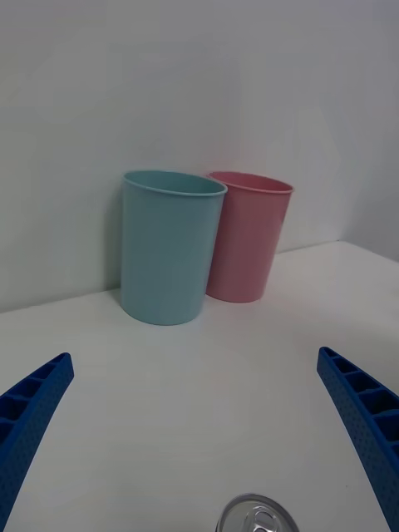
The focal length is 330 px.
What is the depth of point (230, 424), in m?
0.382
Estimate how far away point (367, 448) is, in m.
0.099
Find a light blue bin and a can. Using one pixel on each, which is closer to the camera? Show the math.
Light blue bin: at (168, 233), depth: about 47.0 cm
Can: at (248, 512), depth: about 20.4 cm
Depths: 20.4 < 47.0
Answer: can
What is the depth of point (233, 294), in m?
0.630
